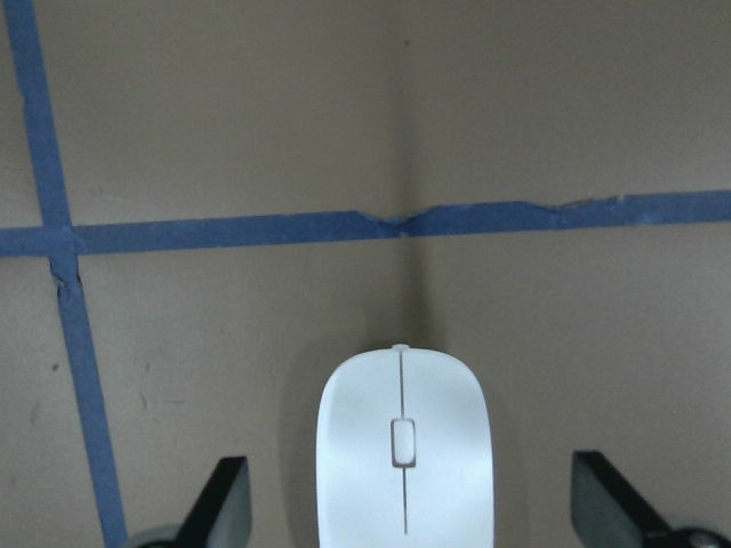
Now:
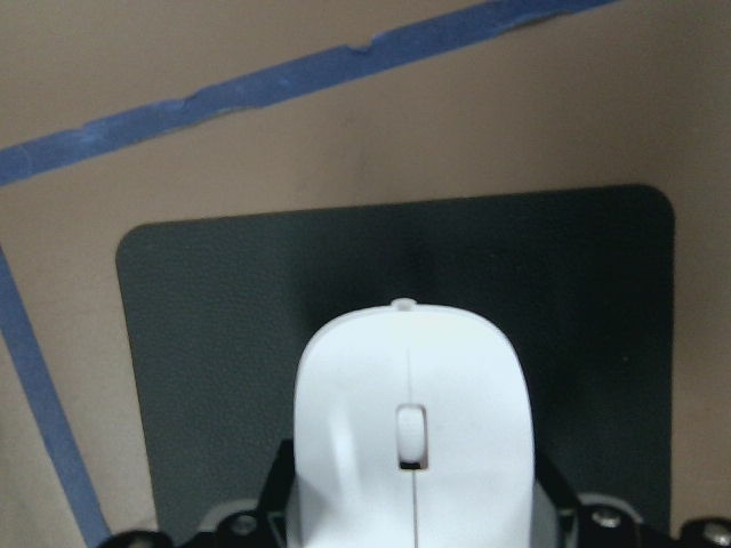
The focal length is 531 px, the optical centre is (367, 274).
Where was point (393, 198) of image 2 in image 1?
out of view
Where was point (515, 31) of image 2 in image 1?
out of view
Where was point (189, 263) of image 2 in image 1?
out of view
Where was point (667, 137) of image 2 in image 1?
out of view
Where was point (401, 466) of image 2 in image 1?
moved
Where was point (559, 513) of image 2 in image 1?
on the gripper
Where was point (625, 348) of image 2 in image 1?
out of view
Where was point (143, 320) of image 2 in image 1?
out of view
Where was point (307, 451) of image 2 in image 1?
moved
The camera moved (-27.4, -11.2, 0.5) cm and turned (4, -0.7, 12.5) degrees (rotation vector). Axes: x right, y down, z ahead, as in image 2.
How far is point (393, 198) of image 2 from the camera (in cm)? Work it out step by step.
Match in image 1: out of view, so can't triangulate
Depth ≈ 15.7 cm
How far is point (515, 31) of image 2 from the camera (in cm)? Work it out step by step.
Match in image 1: out of view, so can't triangulate
Depth ≈ 14.9 cm
